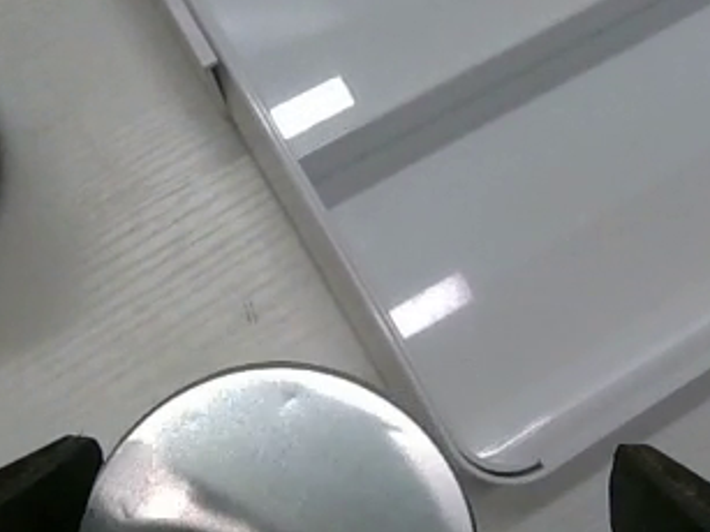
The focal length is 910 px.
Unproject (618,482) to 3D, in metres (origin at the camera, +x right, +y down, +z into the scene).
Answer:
(0.043, 0.035, 0.143)

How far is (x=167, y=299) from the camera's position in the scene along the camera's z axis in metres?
0.278

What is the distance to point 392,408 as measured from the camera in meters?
0.122

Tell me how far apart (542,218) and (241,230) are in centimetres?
9.4

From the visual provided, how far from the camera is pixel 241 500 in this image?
11.5 cm

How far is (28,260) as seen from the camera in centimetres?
27.7

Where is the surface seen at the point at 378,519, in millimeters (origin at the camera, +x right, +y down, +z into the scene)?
(3, 33, 115)

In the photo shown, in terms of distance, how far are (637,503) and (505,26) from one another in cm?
20.1

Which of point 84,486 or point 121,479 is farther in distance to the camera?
point 84,486

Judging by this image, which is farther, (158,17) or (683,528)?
(158,17)

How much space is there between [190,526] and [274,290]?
0.169m

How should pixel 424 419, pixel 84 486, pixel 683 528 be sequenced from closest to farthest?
1. pixel 683 528
2. pixel 84 486
3. pixel 424 419

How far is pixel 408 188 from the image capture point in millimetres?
284

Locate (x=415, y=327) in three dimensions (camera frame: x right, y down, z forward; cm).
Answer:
(1.8, 1.9, 27.5)

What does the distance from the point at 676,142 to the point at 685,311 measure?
0.181ft

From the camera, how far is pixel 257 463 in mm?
117

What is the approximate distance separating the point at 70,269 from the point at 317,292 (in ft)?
0.245

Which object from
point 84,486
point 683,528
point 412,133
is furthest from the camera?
point 412,133

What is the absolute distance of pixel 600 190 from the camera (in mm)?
290

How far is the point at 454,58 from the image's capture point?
294mm

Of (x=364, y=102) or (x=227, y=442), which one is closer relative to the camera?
(x=227, y=442)

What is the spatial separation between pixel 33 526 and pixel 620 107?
23.4 cm

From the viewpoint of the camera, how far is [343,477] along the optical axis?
11.7cm
